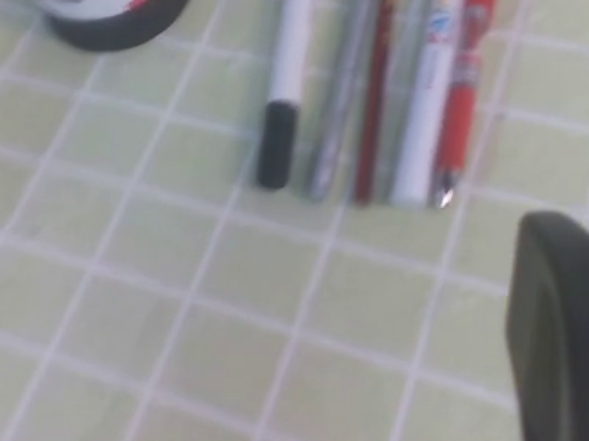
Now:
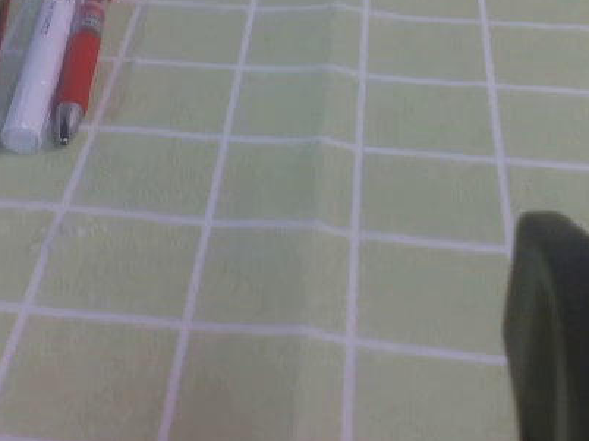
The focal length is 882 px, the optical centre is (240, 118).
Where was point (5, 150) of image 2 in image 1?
[393, 207]
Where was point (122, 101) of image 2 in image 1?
[494, 162]
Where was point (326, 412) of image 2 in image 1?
out of view
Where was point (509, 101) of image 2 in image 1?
out of view
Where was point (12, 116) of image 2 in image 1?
[400, 179]
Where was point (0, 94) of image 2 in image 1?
[386, 139]
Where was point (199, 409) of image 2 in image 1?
out of view
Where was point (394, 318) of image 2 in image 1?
out of view
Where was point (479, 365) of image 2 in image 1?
out of view
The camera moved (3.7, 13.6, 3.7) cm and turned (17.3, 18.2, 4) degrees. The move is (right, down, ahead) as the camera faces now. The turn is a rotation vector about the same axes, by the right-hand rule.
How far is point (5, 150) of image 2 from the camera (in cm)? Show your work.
Match in image 1: (393, 207)
Lens distortion: small
Corrected for the turn = (393, 207) rotated by (-17.3, -18.2, -4) degrees = (126, 492)
Disparity in y = 492 - 150 = 342 px
Pixels from centre = 492 - 118 = 374 px
Depth = (focal length * move down - pixels from centre * move ahead) / disparity = (882 * 13.6 - 374 * 3.7) / 342 = (11995.2 - 1383.8) / 342 = 10611.4 / 342 = 31.0 cm
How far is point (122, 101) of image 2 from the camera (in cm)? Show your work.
Match in image 1: (494, 162)
Lens distortion: small
Corrected for the turn = (494, 162) rotated by (-17.3, -18.2, -4) degrees = (224, 427)
Disparity in y = 427 - 101 = 326 px
Pixels from centre = 427 - 118 = 309 px
Depth = (focal length * move down - pixels from centre * move ahead) / disparity = (882 * 13.6 - 309 * 3.7) / 326 = (11995.2 - 1143.3) / 326 = 10851.9 / 326 = 33.3 cm
